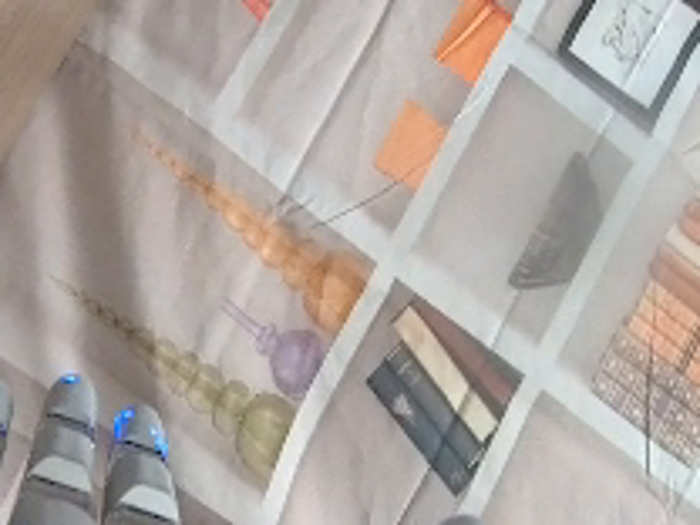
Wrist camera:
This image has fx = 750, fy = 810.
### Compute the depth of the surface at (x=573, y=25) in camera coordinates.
Around 26.8 in.

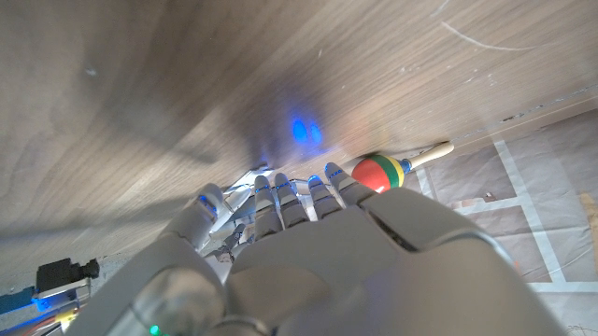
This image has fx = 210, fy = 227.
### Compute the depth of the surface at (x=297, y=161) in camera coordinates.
Around 8.6 in.

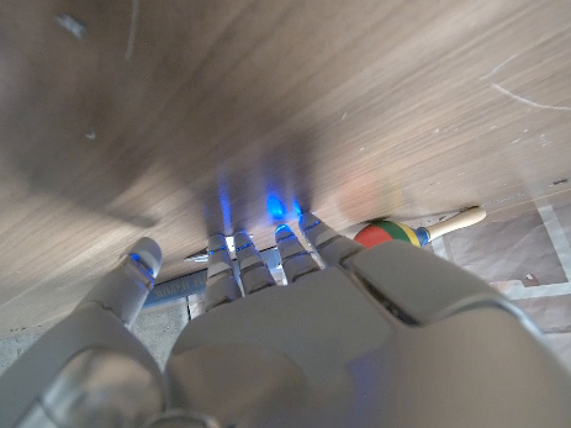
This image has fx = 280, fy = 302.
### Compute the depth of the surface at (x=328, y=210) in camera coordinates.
Around 8.3 in.

